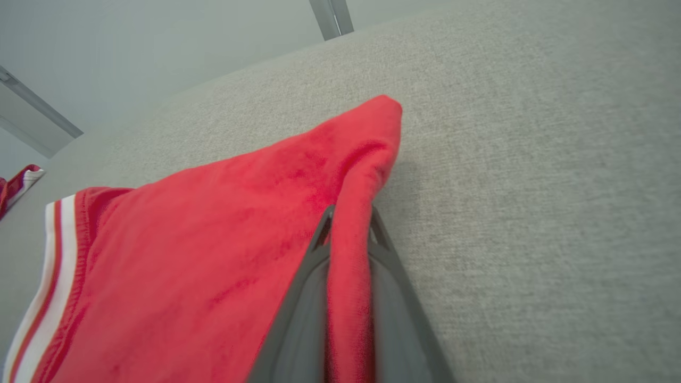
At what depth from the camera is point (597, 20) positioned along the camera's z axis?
167mm

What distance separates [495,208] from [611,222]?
0.040m

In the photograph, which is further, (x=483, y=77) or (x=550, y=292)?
(x=483, y=77)

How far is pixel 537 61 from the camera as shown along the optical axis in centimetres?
15.8

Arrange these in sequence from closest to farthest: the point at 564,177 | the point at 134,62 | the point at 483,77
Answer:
1. the point at 564,177
2. the point at 483,77
3. the point at 134,62

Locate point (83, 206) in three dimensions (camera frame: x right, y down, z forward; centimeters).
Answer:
(-15.8, 1.0, 15.6)

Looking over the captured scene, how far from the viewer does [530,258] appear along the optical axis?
97 millimetres

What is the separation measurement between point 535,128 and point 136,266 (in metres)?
0.212

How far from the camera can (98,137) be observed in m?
0.379

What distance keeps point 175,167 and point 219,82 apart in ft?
0.560

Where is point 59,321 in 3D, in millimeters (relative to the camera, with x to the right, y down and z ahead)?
(-150, 70, 131)

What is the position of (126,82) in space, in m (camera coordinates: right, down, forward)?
(-0.617, -0.313, 0.738)

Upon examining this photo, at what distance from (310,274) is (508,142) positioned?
0.118 m

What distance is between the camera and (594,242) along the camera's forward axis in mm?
93

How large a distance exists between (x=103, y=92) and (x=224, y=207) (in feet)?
3.189

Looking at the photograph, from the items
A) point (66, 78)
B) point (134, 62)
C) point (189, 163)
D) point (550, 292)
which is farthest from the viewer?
point (66, 78)

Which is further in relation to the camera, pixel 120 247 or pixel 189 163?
pixel 189 163

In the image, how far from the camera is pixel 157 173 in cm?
22.7

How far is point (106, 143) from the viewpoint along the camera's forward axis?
34.0 cm

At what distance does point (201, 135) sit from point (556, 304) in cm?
26.8

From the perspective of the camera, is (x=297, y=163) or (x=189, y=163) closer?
(x=297, y=163)

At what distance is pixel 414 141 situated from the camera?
149 millimetres

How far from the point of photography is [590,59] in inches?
5.73
